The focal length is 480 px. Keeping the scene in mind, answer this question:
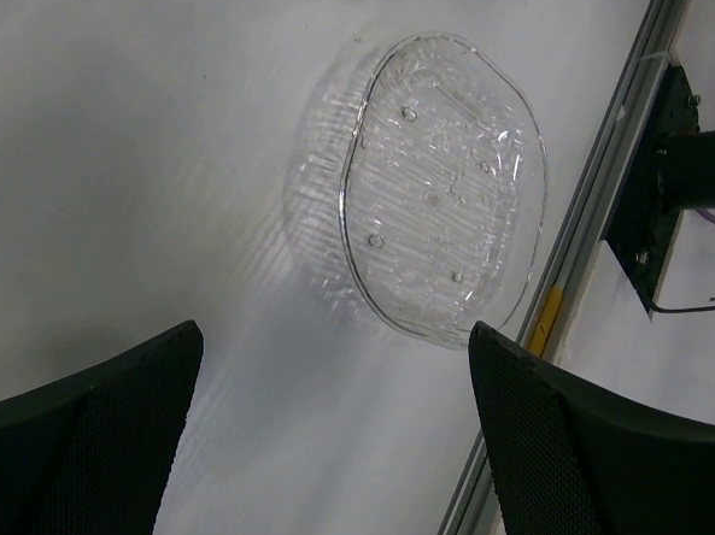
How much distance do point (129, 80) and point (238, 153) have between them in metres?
0.044

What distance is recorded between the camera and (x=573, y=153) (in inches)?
13.36

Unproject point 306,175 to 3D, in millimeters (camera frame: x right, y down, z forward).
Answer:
(-22, -39, 202)

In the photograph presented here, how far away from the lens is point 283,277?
7.75 inches

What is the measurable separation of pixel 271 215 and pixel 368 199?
0.168 feet

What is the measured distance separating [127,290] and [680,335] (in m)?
0.524

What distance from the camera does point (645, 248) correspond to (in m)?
0.402

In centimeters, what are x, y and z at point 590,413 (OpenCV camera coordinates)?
(3.8, 2.4, 7.8)

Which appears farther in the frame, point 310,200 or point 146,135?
point 310,200

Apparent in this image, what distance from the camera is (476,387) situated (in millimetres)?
138

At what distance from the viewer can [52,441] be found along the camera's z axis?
0.244 feet

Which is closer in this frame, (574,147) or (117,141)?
(117,141)

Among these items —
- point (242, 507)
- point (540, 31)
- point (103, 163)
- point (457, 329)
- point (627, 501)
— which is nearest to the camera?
point (627, 501)

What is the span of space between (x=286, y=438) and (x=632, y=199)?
13.15 inches

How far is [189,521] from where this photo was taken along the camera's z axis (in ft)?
0.577

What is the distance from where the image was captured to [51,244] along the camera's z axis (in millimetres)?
145

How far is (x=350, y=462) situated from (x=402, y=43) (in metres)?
0.204

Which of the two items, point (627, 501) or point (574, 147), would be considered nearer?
point (627, 501)

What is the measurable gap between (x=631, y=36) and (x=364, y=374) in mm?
364

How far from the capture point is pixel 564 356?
13.15 inches

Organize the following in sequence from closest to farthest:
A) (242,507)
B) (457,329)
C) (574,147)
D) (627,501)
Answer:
1. (627,501)
2. (242,507)
3. (457,329)
4. (574,147)

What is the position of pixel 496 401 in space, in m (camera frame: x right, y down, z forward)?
(0.035, 0.034, 0.119)

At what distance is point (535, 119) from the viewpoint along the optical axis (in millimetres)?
307
